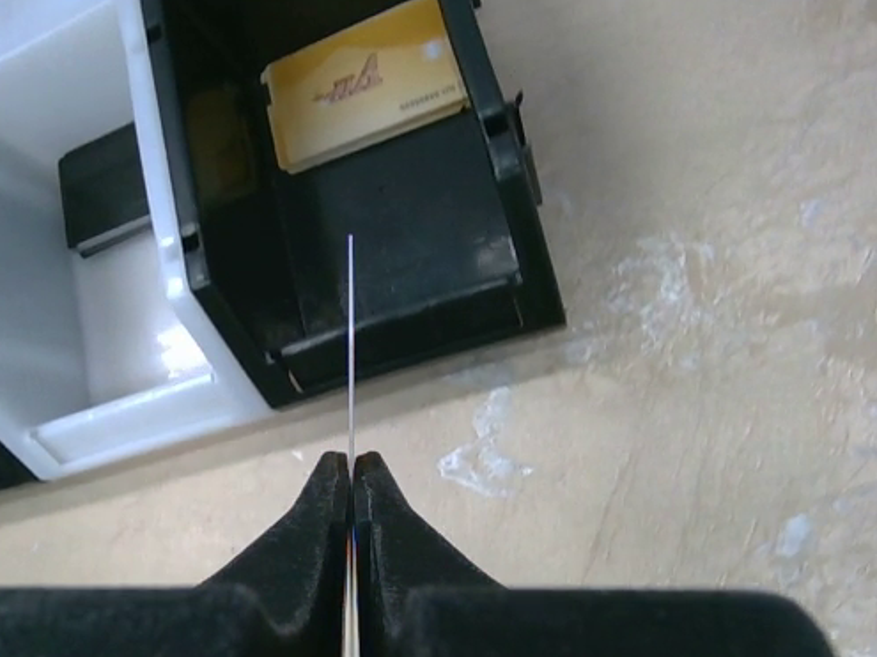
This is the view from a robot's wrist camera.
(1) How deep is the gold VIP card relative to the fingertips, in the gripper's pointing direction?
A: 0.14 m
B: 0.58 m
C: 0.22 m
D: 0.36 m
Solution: C
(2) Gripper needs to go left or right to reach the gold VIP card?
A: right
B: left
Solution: A
